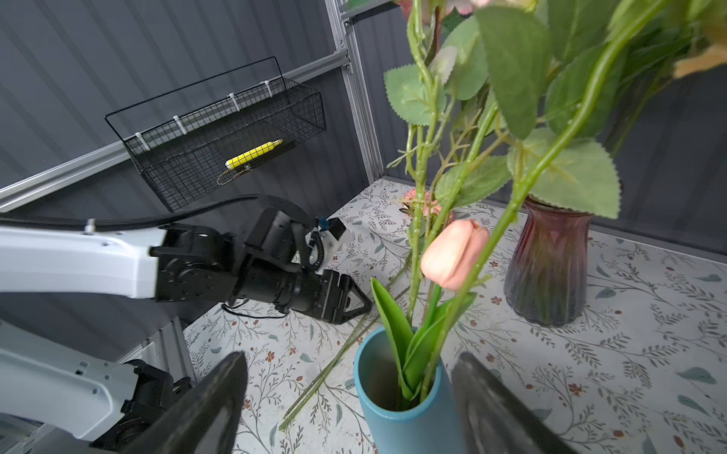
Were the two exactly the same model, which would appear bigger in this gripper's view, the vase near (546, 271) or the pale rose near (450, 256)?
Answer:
the pale rose
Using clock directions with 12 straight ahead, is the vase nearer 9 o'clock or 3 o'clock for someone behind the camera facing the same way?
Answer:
3 o'clock
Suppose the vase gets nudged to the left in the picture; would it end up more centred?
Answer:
yes
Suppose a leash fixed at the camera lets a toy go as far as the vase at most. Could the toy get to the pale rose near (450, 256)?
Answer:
yes
